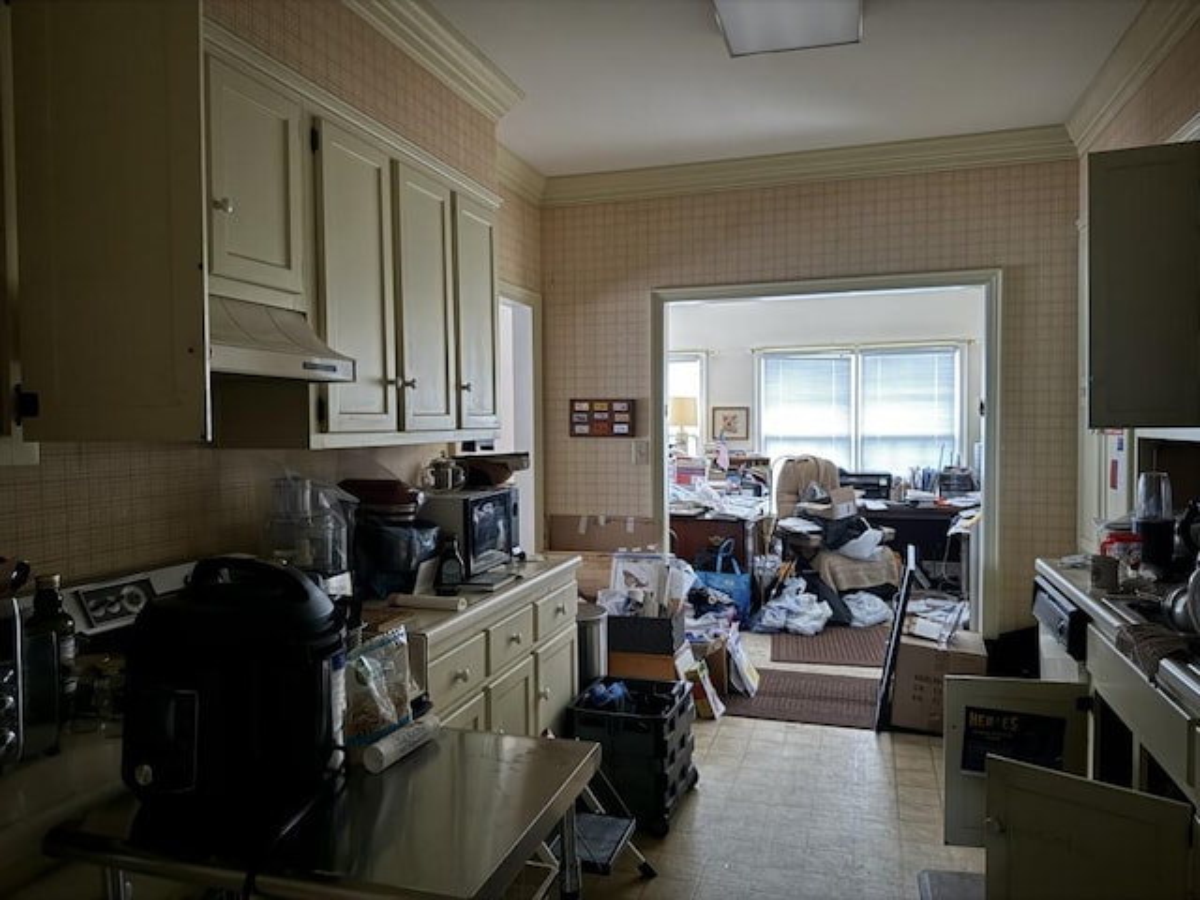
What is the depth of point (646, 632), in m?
3.72
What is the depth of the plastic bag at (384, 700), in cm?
143.8
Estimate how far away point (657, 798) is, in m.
2.90
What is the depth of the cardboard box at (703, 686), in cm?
395.7
